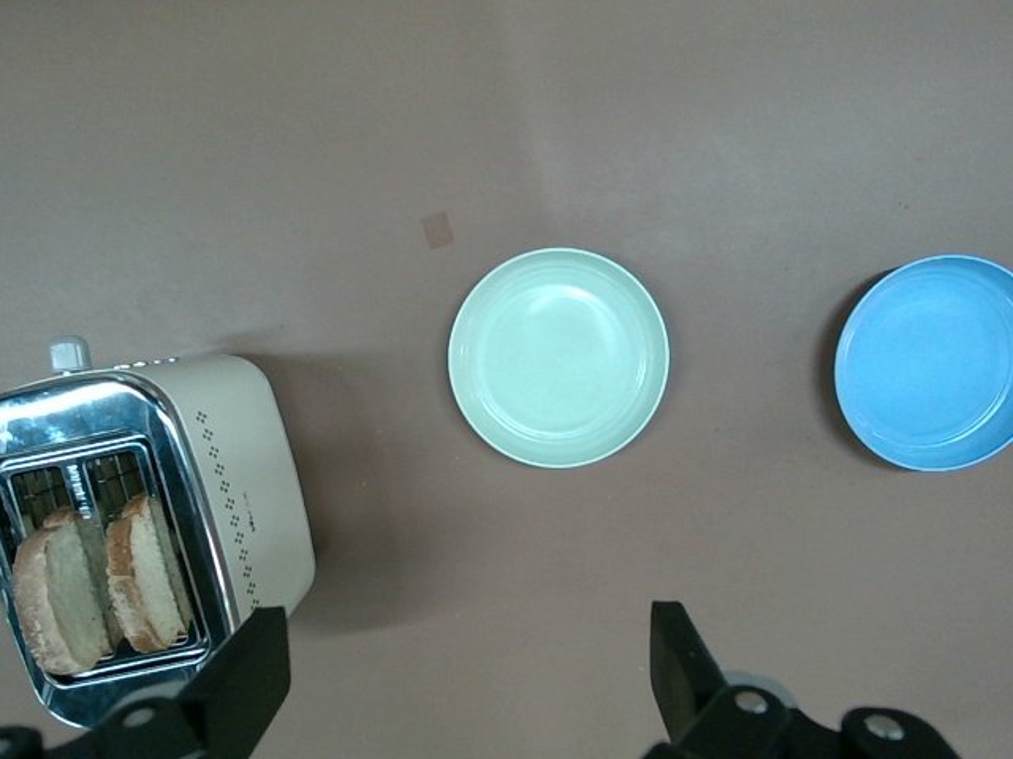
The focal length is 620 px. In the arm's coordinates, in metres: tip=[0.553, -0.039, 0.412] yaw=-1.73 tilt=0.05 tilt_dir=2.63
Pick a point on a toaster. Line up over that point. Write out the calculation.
Toaster: pixel (181, 430)
Going straight down, the gripper lands at: (508, 394)
Error right in the picture ≈ -0.217 m
Error up in the picture ≈ 0.003 m
Picture right, in the arm's axes = (cos(yaw), sin(yaw)) = (cos(-1.73), sin(-1.73)) = (-0.159, -0.987)
Picture up, in the arm's axes = (-sin(yaw), cos(yaw)) = (0.987, -0.159)
Move = error right * picture right + error up * picture up = -0.217 * (-0.159, -0.987) + 0.003 * (0.987, -0.159) = (0.037, 0.214) m
New position = tip + move = (0.553, -0.039) + (0.037, 0.214) = (0.590, 0.175) m
Distance to move = sqrt(0.037^2 + 0.214^2) = 0.217 m
Lined up to begin with (within 0.02 m)? 0.217 >= 0.02, so no
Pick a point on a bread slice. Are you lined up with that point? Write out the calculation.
Bread slice: pixel (152, 609)
Going straight down, the gripper lands at: (508, 394)
Error right in the picture ≈ -0.223 m
Error up in the picture ≈ -0.105 m
Picture right, in the arm's axes = (cos(yaw), sin(yaw)) = (cos(-1.73), sin(-1.73)) = (-0.159, -0.987)
Picture up, in the arm's axes = (-sin(yaw), cos(yaw)) = (0.987, -0.159)
Move = error right * picture right + error up * picture up = -0.223 * (-0.159, -0.987) + (-0.105) * (0.987, -0.159) = (-0.068, 0.237) m
New position = tip + move = (0.553, -0.039) + (-0.068, 0.237) = (0.485, 0.198) m
Distance to move = sqrt((-0.068)^2 + 0.237^2) = 0.247 m
Lined up (within 0.02 m)? 0.247 >= 0.02, so no
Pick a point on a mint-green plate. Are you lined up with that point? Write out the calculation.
Mint-green plate: pixel (557, 362)
Going straight down, the gripper lands at: (508, 394)
Error right in the picture ≈ 0.047 m
Error up in the picture ≈ 0.030 m
Picture right, in the arm's axes = (cos(yaw), sin(yaw)) = (cos(-1.73), sin(-1.73)) = (-0.159, -0.987)
Picture up, in the arm's axes = (-sin(yaw), cos(yaw)) = (0.987, -0.159)
Move = error right * picture right + error up * picture up = 0.047 * (-0.159, -0.987) + 0.030 * (0.987, -0.159) = (0.022, -0.051) m
New position = tip + move = (0.553, -0.039) + (0.022, -0.051) = (0.575, -0.090) m
Distance to move = sqrt(0.022^2 + (-0.051)^2) = 0.056 m
Lined up (within 0.02 m)? 0.056 >= 0.02, so no
